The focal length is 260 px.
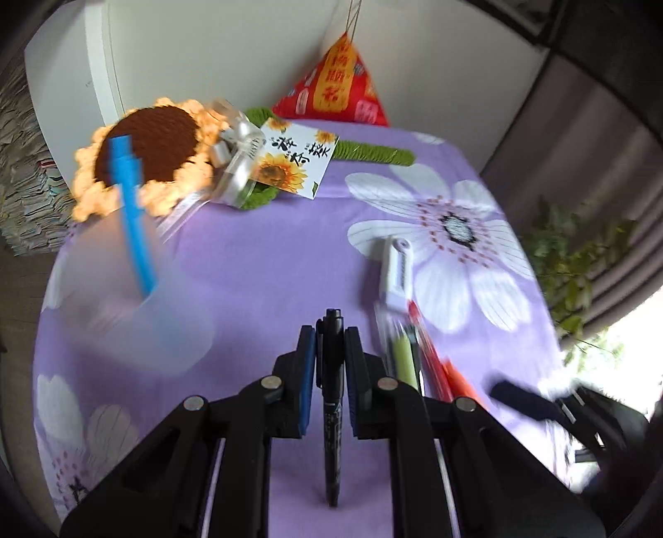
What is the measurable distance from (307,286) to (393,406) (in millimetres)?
139

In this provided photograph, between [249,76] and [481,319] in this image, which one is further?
[249,76]

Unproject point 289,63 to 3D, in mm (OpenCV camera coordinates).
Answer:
(-87, -420, 384)

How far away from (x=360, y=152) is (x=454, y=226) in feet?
0.463

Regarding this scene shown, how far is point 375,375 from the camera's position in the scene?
8.4 cm

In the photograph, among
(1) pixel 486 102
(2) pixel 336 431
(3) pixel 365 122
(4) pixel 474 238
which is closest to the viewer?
(2) pixel 336 431

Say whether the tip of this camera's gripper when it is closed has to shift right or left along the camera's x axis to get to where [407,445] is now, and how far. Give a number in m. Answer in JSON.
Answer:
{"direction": "right", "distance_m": 0.019}

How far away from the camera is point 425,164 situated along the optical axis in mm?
320

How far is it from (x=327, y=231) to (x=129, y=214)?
0.166 metres

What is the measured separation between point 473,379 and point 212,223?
26.9 cm

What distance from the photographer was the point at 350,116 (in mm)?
366

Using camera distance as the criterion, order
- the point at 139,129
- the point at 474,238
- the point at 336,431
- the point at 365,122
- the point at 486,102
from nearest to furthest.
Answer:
the point at 336,431 → the point at 139,129 → the point at 474,238 → the point at 365,122 → the point at 486,102

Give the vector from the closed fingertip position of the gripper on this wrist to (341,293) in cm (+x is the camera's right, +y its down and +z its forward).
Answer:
(0.7, -1.7, 7.0)

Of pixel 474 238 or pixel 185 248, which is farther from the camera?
pixel 474 238

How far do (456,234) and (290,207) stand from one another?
0.182 meters

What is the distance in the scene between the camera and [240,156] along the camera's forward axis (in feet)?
0.632

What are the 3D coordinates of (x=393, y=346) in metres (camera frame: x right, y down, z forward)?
(0.044, 0.055, 0.175)

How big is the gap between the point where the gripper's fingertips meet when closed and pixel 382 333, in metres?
0.070

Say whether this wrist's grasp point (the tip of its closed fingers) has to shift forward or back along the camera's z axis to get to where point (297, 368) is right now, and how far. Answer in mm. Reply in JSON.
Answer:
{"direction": "back", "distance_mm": 44}

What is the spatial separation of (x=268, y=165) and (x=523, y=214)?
0.779 m

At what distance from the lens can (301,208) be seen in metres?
0.238

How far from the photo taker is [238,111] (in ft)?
0.672

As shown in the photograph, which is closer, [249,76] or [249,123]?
[249,123]

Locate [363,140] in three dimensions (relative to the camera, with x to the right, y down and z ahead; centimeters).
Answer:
(4.2, -18.1, 31.9)

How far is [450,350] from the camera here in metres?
0.189

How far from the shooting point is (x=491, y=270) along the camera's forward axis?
243 millimetres

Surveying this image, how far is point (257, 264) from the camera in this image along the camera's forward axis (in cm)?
20.1
